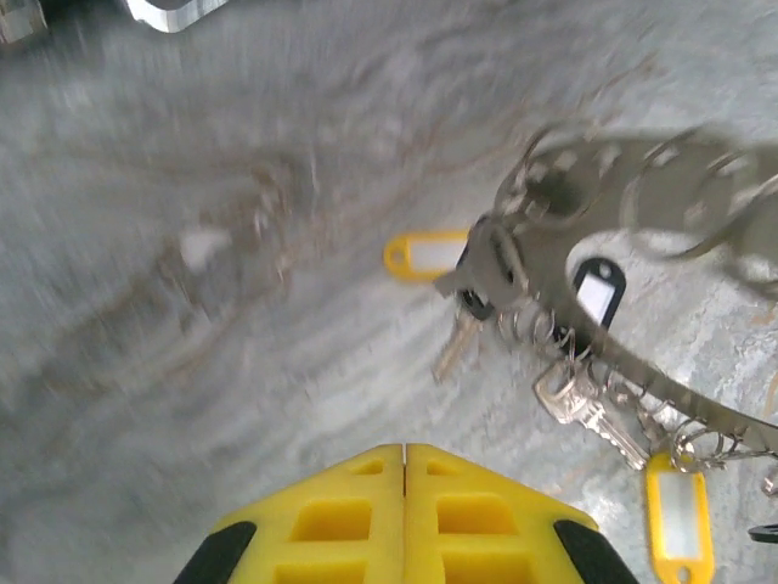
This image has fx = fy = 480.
Question: From this vantage point, how far off is the keys @ (597, 416)?
[A] 539 millimetres
[B] 113 millimetres
[C] 320 millimetres
[D] 190 millimetres
Answer: [D] 190 millimetres

Question: I need to line up with the keys @ (597, 416). How far sideways?
[A] left 79 millimetres
[B] right 79 millimetres
Answer: [B] right 79 millimetres

